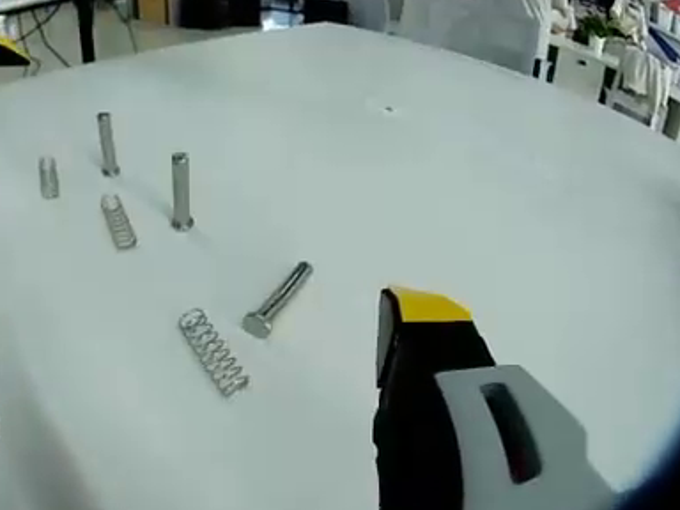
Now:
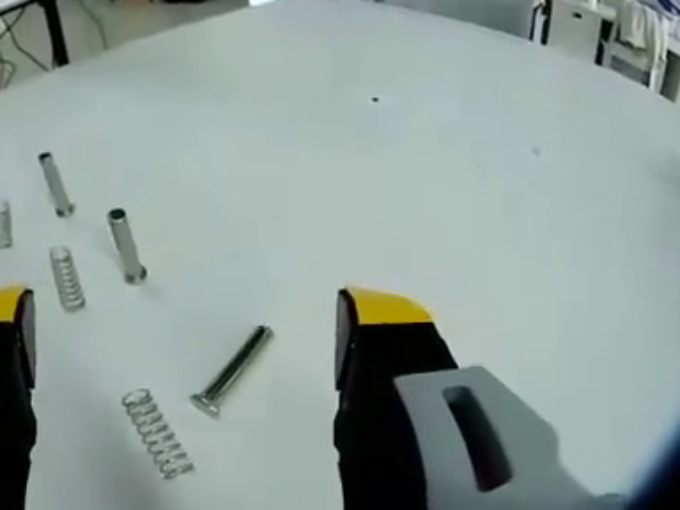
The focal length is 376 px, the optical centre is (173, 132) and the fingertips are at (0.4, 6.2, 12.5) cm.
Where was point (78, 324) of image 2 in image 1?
[130, 260]
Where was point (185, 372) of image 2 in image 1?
[235, 298]
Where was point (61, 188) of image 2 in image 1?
[111, 149]
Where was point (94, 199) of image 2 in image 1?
[138, 163]
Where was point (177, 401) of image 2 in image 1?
[229, 323]
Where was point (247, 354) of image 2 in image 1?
[293, 283]
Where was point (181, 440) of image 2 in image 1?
[235, 356]
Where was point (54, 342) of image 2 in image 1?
[104, 276]
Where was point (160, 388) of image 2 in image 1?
[211, 311]
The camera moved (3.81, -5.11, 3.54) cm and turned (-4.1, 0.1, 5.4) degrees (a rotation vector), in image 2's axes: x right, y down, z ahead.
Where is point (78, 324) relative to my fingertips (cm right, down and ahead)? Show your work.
Same point in image 1: (130, 260)
Lens distortion: too large to triangulate
Depth by eye ≈ 20.8 cm
Right of the camera ≈ -5.9 cm
Down from the camera ≈ 12.1 cm
From the fingertips = (right, down, depth) - fingertips = (-5.9, 12.1, 20.8) - (0.4, 6.2, 12.5) = (-6.3, 5.9, 8.3) cm
Between the fingers? no
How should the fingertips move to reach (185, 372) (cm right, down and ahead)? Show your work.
Same point in image 1: (235, 298)
Lens distortion: too large to triangulate
Depth by eye ≈ 17.3 cm
Right of the camera ≈ 0.6 cm
Down from the camera ≈ 13.0 cm
From the fingertips = (right, down, depth) - fingertips = (0.6, 13.0, 17.3) - (0.4, 6.2, 12.5) = (0.2, 6.8, 4.8) cm
Between the fingers? no
